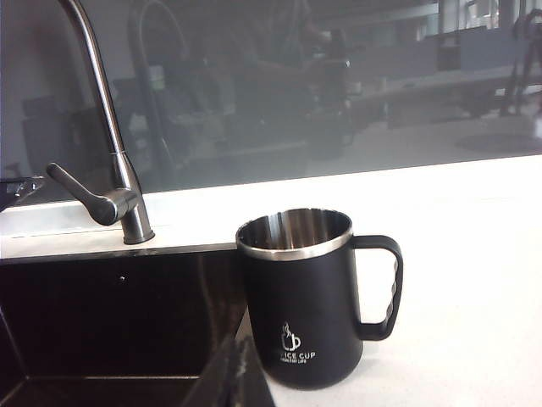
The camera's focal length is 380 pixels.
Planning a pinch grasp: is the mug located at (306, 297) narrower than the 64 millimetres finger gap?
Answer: No
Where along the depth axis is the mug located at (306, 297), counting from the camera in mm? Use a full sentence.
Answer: The distance from the camera to the mug located at (306, 297) comes out to 246 millimetres.
